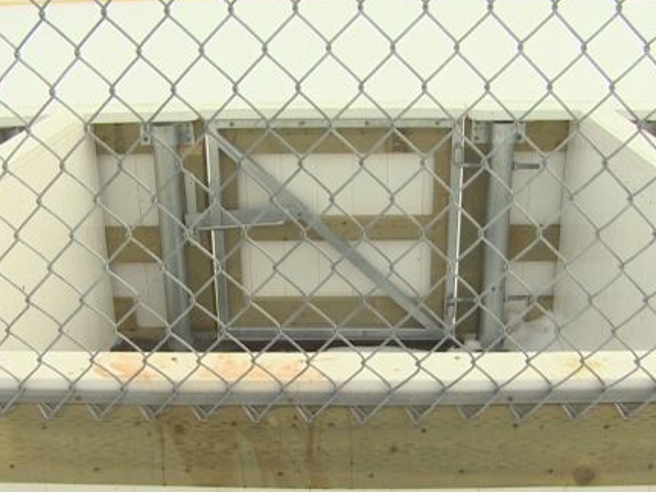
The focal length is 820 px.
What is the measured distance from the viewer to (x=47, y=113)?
12.0 feet

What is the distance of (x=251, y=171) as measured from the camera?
3763mm

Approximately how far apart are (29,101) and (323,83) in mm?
1778

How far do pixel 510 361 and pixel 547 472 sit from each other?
0.69 feet

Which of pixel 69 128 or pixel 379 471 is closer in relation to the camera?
pixel 379 471

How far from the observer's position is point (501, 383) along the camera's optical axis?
140 centimetres

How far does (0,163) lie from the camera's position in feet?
8.84

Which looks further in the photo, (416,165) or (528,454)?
(416,165)

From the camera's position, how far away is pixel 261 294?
425cm

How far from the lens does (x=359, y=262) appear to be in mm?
3928

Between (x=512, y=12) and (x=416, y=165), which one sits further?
(x=512, y=12)

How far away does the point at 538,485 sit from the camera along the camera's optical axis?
4.82 ft

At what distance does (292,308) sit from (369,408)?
281cm

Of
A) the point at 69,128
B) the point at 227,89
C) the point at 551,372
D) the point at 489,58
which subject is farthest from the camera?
the point at 489,58

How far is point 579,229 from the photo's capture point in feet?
12.0

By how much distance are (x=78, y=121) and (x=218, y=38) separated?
441 cm

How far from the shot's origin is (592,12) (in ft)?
31.7

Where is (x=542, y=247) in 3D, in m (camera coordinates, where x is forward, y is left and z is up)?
(3.98, -1.04, -0.01)

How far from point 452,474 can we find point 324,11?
370 inches

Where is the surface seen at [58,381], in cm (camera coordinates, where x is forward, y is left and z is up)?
(142, 47, -24)

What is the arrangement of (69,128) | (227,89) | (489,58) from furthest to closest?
1. (489,58)
2. (227,89)
3. (69,128)

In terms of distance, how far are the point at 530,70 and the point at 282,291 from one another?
2.55 m

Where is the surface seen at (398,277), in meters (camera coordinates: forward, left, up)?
(4.09, -0.35, -0.16)
